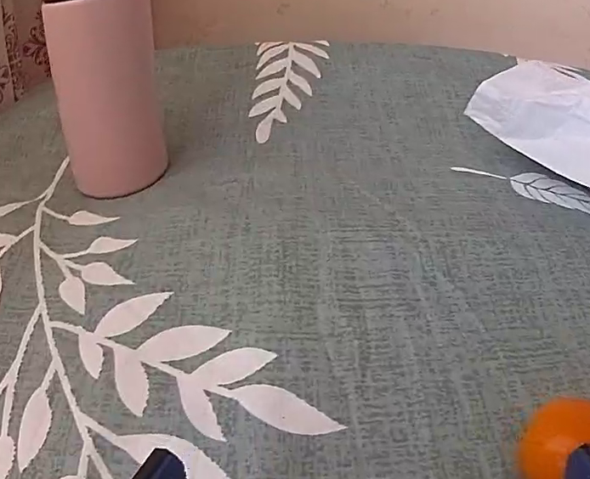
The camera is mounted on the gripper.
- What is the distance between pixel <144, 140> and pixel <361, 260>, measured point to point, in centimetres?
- 15.7 centimetres.
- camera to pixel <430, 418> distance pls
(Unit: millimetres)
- 176 millimetres.
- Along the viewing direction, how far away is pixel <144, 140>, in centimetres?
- 31.1 centimetres.
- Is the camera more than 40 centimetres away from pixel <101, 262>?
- No.
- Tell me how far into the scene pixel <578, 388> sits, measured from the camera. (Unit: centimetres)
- 18.1 centimetres.
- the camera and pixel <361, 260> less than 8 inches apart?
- No.
